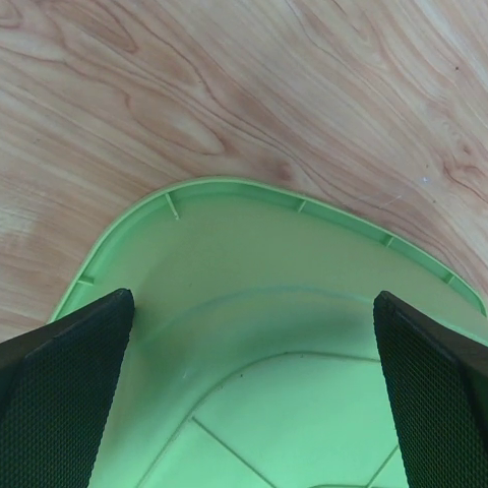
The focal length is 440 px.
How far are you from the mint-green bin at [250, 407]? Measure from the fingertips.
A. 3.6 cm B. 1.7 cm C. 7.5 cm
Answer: A
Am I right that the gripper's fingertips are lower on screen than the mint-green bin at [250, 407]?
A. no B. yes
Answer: A
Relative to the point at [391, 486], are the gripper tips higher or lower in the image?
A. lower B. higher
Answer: B
